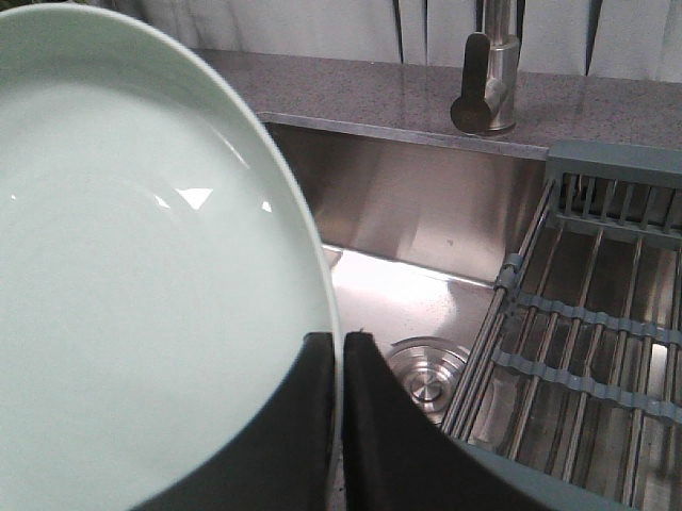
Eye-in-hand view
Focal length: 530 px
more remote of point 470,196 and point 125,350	Point 470,196
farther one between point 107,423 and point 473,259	Point 473,259
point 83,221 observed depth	0.156m
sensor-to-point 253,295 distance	0.140m
